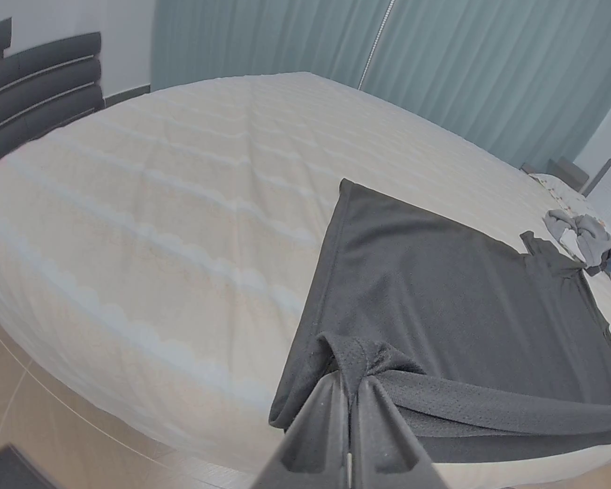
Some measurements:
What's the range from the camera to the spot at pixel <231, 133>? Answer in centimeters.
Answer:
Roughly 38.7 cm
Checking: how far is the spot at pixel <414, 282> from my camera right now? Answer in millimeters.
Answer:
Roughly 232 mm
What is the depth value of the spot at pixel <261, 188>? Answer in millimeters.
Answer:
Roughly 290 mm
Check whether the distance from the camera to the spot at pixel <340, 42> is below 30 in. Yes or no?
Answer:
No
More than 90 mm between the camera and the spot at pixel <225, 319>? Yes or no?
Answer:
Yes
